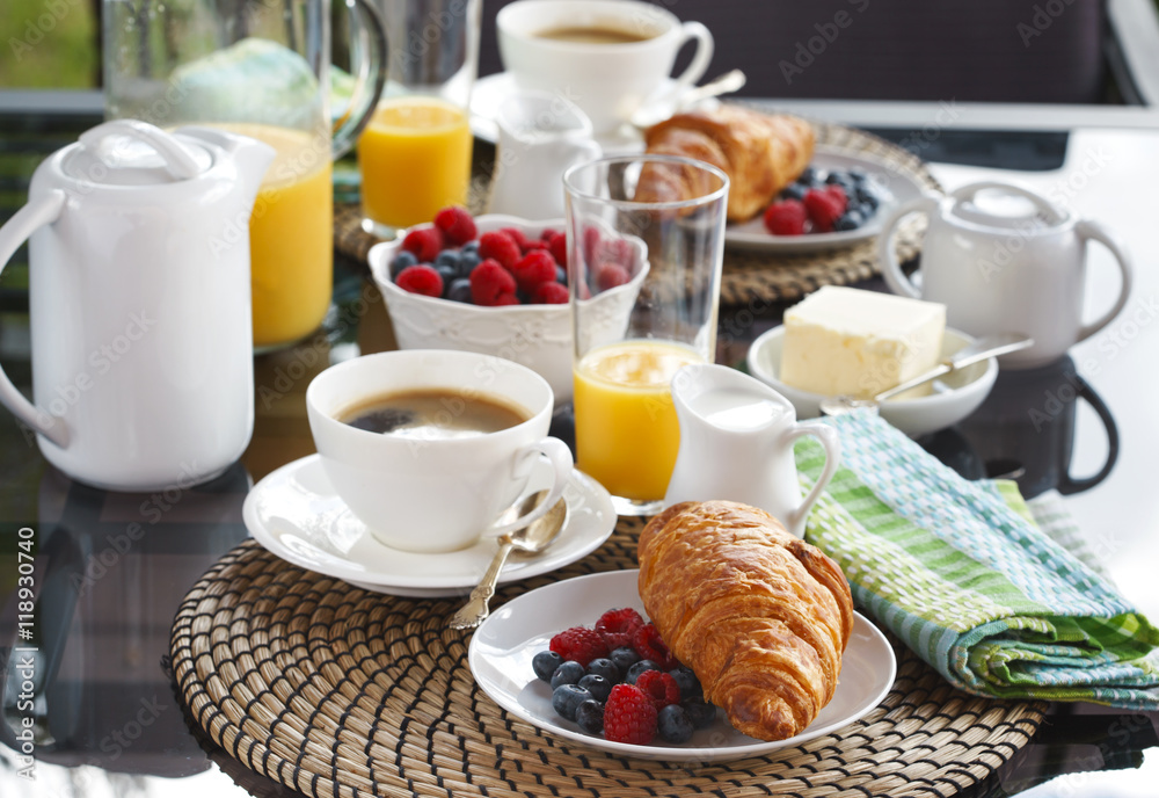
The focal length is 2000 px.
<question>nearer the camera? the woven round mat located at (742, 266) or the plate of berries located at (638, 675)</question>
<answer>plate of berries</answer>
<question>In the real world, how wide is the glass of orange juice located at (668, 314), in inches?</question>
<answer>2.8</answer>
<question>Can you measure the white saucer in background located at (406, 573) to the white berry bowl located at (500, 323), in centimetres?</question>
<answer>19.2</answer>
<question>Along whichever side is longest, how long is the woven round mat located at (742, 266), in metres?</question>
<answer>0.364</answer>
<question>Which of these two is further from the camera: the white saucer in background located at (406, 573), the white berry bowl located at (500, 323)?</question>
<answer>white berry bowl</answer>
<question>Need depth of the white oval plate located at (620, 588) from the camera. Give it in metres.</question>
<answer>0.878</answer>
